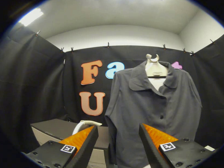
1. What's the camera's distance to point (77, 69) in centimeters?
Roughly 119.6 cm from the viewpoint.
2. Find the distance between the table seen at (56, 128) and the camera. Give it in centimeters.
Around 45.9 cm.
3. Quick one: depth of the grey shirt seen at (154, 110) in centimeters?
33.8 cm.
